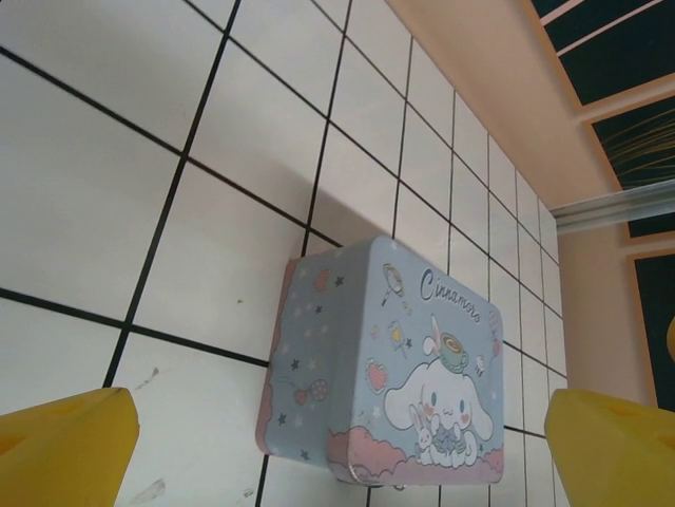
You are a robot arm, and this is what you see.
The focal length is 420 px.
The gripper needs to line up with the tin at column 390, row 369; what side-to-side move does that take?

2.7 centimetres right

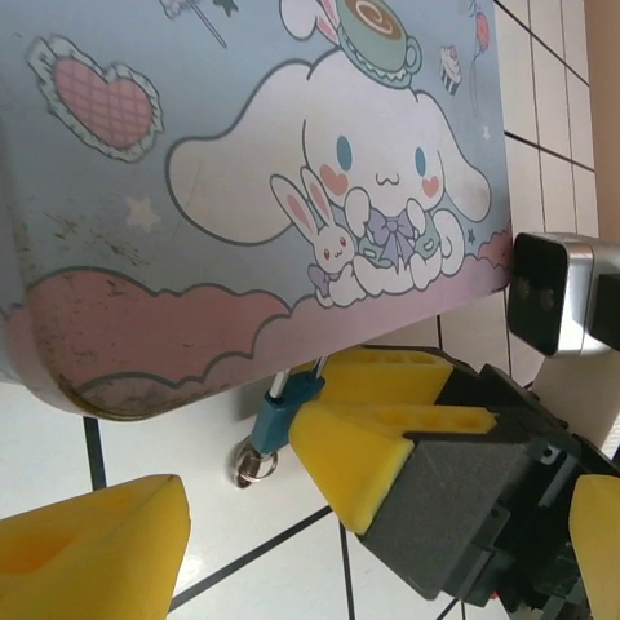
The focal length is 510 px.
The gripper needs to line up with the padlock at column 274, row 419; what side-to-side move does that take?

3.5 centimetres left

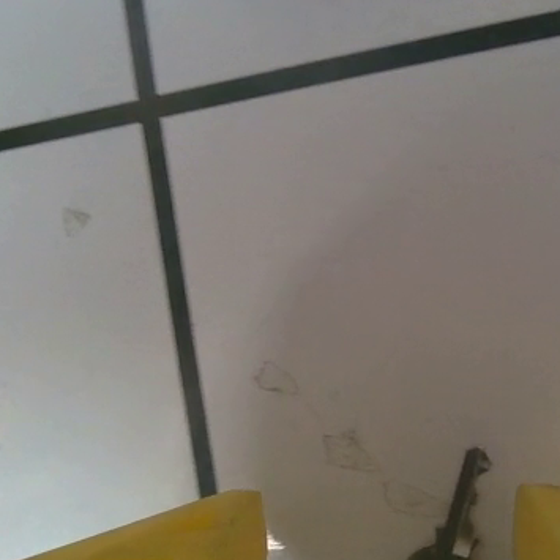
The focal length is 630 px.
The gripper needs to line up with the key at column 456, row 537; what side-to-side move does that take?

1.2 centimetres right

